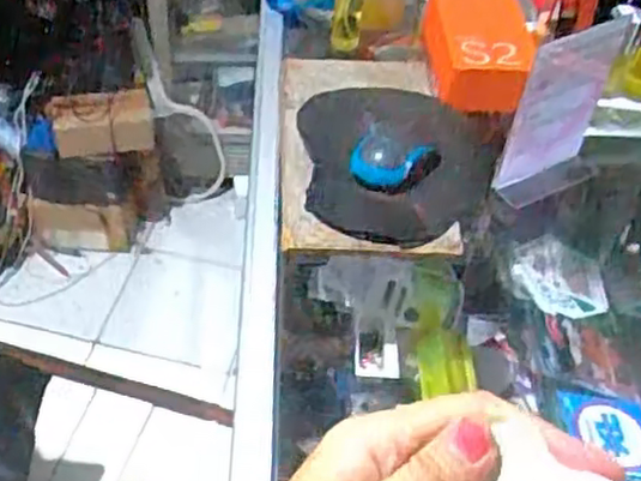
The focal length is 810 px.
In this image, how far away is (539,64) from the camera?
728 millimetres

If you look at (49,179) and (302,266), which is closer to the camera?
(302,266)

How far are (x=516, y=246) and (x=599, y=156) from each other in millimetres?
327

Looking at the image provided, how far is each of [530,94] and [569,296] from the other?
46.4 centimetres

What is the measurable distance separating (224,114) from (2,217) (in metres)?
0.594

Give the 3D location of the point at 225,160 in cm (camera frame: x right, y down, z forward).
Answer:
(-24.7, -20.8, 209.3)

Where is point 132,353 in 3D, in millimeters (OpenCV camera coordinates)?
(-409, 245, 1717)

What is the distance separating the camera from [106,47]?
5.559ft

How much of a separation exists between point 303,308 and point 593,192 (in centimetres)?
48.2

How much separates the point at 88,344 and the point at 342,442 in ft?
5.093

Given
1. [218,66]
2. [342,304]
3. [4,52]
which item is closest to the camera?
[342,304]

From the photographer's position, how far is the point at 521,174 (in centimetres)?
81.5

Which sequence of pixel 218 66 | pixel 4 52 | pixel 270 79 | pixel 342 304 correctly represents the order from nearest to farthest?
pixel 342 304 < pixel 270 79 < pixel 4 52 < pixel 218 66

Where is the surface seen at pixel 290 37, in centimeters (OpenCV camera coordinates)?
(-4.1, -25.8, 105.2)

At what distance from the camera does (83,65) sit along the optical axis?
1716 mm

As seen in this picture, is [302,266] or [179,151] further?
[179,151]

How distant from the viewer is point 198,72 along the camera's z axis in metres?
1.954

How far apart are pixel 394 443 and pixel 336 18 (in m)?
0.767

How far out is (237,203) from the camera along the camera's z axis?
2.008 metres

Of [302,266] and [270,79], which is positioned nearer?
[302,266]

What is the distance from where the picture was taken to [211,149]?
2.087 m

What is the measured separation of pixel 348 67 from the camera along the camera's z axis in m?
0.912

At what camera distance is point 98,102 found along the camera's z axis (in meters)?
1.702
